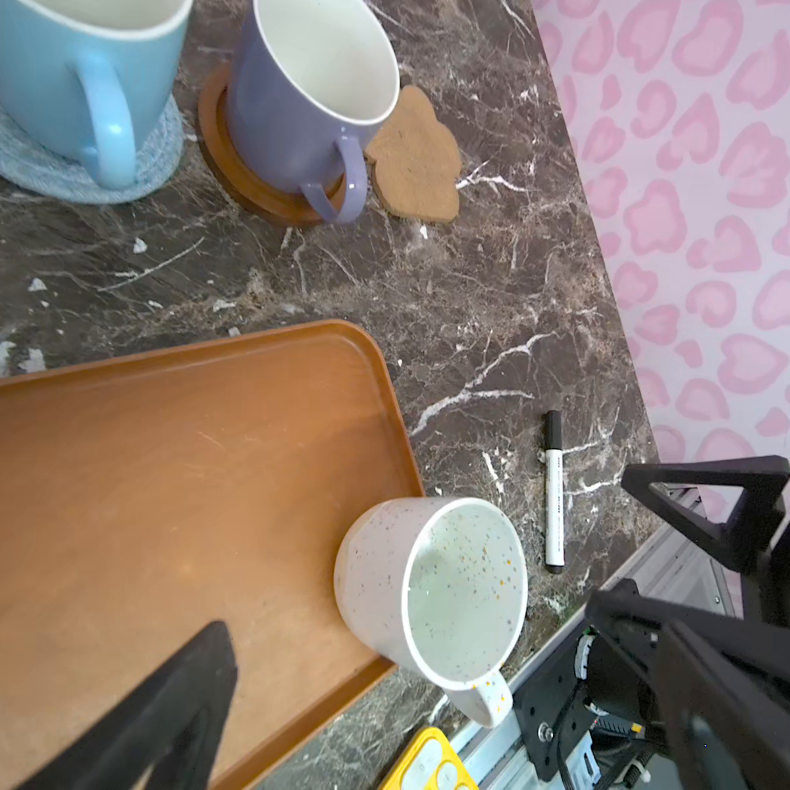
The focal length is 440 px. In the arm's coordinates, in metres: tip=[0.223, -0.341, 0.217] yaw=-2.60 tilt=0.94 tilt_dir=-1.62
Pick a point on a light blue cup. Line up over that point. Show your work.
Light blue cup: pixel (77, 61)
Going straight down, the gripper lands at: (212, 575)
Gap right in the image: about -0.090 m
Gap up in the image: about 0.182 m
Image right, in the arm's axes = (cos(yaw), sin(yaw)) = (cos(-2.60), sin(-2.60)) = (-0.857, -0.516)
Image up, in the arm's axes = (-sin(yaw), cos(yaw)) = (0.516, -0.857)
Move = gap right * image right + gap up * image up = -0.090 * (-0.857, -0.516) + 0.182 * (0.516, -0.857) = (0.171, -0.110) m
New position = tip + move = (0.223, -0.341) + (0.171, -0.110) = (0.394, -0.451) m
Length of the move = sqrt(0.171^2 + (-0.110)^2) = 0.203 m
Lined up before moving (within 0.02 m)? 0.203 >= 0.02, so no
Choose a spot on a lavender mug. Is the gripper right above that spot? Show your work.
Lavender mug: pixel (314, 78)
Going straight down, the gripper lands at: (212, 575)
Gap right in the image: about 0.018 m
Gap up in the image: about 0.304 m
Image right, in the arm's axes = (cos(yaw), sin(yaw)) = (cos(-2.60), sin(-2.60)) = (-0.857, -0.516)
Image up, in the arm's axes = (-sin(yaw), cos(yaw)) = (0.516, -0.857)
Move = gap right * image right + gap up * image up = 0.018 * (-0.857, -0.516) + 0.304 * (0.516, -0.857) = (0.141, -0.270) m
New position = tip + move = (0.223, -0.341) + (0.141, -0.270) = (0.364, -0.611) m
Length of the move = sqrt(0.141^2 + (-0.270)^2) = 0.305 m
Lined up (within 0.02 m)? 0.305 >= 0.02, so no
